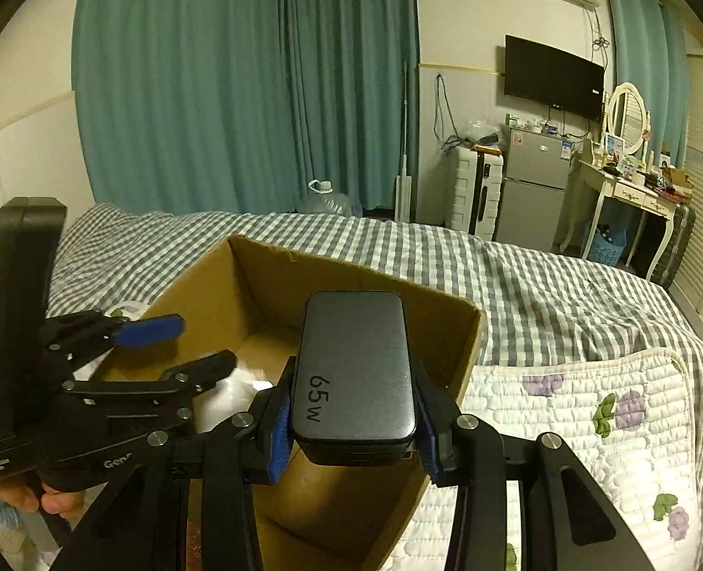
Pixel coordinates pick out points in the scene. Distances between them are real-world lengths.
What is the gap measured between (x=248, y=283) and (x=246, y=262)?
0.029 m

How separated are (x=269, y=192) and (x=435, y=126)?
118.9 cm

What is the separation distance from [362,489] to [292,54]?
2302 mm

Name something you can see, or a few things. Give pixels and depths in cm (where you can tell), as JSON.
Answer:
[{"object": "white charger", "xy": [228, 393]}, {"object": "small fridge", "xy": [536, 189], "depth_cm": 135.8}, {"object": "box", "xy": [455, 350], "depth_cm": 19.9}, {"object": "white floral quilt", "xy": [592, 421]}, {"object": "dressing table", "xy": [635, 193]}, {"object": "water jug", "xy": [325, 200]}]

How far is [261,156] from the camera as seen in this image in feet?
5.412

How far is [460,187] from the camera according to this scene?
57.88 inches

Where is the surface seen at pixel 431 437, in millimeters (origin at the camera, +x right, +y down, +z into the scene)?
(21, 41, 69)

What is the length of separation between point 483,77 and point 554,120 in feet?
1.780

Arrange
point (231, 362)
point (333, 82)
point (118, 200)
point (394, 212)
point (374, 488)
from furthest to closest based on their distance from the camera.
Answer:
point (394, 212) → point (333, 82) → point (118, 200) → point (374, 488) → point (231, 362)

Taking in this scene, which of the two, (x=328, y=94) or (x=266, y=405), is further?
(x=328, y=94)

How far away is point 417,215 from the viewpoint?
2108mm

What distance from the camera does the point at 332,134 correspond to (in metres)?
1.940

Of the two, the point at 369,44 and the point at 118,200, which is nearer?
the point at 118,200

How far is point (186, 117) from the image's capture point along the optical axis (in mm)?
1011

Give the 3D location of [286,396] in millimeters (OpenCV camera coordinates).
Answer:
(-21, 36, 88)

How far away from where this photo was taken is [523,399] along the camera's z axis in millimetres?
221

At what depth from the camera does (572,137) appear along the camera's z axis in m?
1.331

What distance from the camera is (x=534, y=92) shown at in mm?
1261
